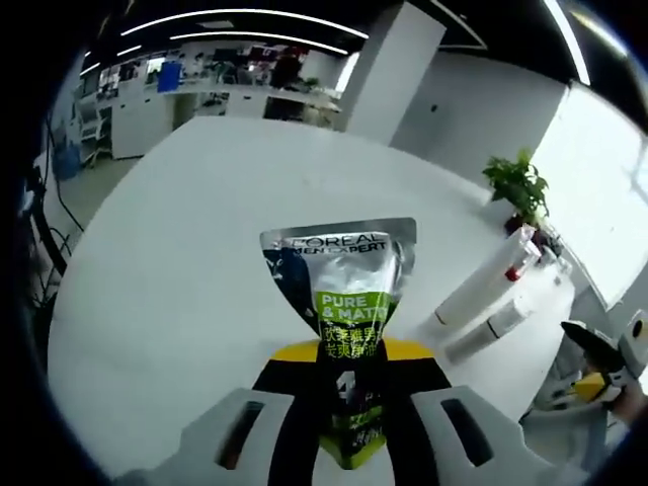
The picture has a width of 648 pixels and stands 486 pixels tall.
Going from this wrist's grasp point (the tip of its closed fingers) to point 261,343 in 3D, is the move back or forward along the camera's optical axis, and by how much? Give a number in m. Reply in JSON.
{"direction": "forward", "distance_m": 0.061}

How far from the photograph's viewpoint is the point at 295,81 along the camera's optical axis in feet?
8.62

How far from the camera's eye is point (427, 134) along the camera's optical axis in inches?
102.47

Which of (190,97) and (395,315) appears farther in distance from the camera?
(190,97)

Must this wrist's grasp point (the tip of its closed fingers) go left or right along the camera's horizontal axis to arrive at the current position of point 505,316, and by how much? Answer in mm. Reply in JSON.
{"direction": "right", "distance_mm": 172}

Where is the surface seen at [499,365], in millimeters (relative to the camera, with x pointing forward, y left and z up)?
(249, -259, -193)

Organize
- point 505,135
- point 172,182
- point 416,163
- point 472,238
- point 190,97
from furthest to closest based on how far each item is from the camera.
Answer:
1. point 190,97
2. point 505,135
3. point 416,163
4. point 472,238
5. point 172,182

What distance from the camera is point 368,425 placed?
7.8 centimetres

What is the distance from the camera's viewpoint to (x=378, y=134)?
8.207 feet

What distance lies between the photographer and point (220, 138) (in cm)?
49.5

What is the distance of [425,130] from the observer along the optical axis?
2.61 meters

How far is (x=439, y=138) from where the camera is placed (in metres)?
2.46

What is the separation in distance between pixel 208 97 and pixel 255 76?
1.16 m

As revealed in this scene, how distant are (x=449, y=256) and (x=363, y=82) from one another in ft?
8.04

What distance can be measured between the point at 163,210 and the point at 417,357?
1.240 ft

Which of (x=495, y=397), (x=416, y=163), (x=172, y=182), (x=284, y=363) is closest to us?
(x=284, y=363)

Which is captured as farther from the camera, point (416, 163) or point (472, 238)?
point (416, 163)

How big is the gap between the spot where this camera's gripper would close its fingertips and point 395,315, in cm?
16.2

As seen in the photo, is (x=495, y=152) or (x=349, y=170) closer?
(x=349, y=170)

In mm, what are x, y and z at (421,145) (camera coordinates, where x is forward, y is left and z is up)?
(2744, -1131, 1528)

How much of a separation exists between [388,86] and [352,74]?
0.54 meters

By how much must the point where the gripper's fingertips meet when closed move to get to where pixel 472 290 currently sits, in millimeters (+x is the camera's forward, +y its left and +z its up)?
(75, -140, 6)

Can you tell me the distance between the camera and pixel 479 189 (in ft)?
4.26

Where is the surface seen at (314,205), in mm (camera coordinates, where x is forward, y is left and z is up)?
(386, 56, 81)

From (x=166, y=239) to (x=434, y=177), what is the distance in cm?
103.4

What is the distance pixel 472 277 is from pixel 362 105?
259.7 centimetres

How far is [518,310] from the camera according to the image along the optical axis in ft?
0.53
